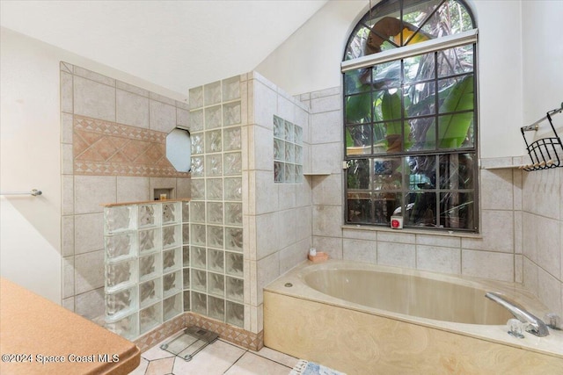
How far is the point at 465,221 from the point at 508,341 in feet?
3.45

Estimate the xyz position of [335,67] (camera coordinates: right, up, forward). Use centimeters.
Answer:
(54, 120, 248)

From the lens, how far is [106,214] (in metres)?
1.57

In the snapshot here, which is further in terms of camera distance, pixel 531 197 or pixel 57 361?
pixel 531 197

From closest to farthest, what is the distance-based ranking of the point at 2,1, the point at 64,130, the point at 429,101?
the point at 2,1 → the point at 64,130 → the point at 429,101

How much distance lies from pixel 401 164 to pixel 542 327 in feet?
4.56

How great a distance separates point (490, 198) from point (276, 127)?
1771mm

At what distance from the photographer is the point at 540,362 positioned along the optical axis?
1159mm

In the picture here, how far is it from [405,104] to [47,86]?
111 inches

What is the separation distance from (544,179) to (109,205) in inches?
106

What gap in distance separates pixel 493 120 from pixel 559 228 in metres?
0.92

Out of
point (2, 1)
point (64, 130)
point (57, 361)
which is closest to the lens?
point (57, 361)

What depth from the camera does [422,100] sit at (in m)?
2.20

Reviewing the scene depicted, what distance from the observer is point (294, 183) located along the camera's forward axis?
7.54 ft

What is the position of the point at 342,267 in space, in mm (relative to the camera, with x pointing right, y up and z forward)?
(567, -742, 2307)

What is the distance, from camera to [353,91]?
248cm

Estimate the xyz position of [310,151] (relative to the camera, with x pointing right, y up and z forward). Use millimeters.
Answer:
(296, 373, 2576)

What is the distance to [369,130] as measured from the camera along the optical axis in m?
2.41

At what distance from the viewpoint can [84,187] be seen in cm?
193

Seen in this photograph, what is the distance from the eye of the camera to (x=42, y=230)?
1.74 meters

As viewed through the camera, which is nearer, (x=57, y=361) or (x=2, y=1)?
(x=57, y=361)

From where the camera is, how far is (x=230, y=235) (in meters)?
1.89

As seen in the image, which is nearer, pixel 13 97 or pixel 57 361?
pixel 57 361
